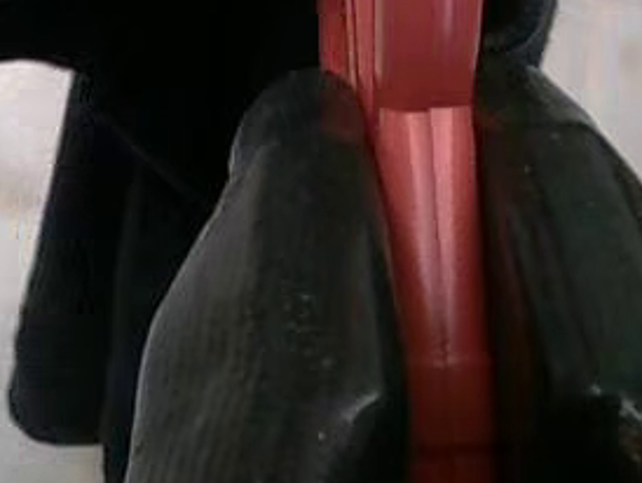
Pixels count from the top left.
**Question:** Depth to pixel (392,259), please. In cm, please.
**Answer:** Approximately 7.1 cm.

**Question:** How far does pixel (439,313) lie from the point of view of this shot (cm)?
**Answer:** Approximately 6.9 cm.

**Question:** How far does pixel (497,345) lie from the point of view of this shot (cm)?
**Answer:** Approximately 6.8 cm.

**Question:** depth from camera for pixel (380,104)
In cm, please.
**Answer:** Approximately 7.3 cm.

